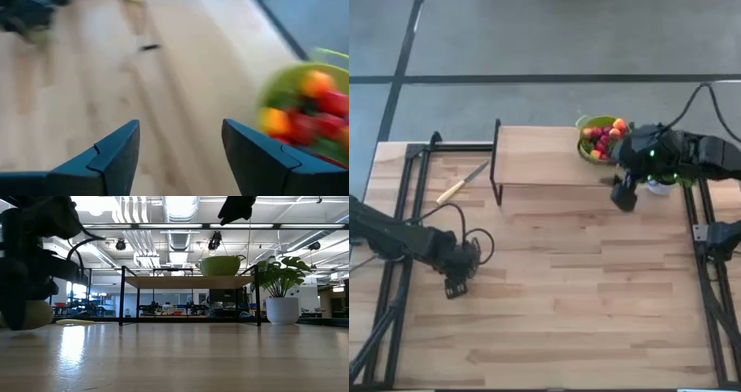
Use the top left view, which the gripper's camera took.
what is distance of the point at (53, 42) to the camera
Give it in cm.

47.5

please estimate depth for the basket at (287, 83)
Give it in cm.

24.3

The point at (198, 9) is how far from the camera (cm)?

35.5

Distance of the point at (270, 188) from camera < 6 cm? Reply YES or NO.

NO

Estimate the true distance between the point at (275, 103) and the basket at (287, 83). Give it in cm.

3.0

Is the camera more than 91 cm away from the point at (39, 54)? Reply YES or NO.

NO

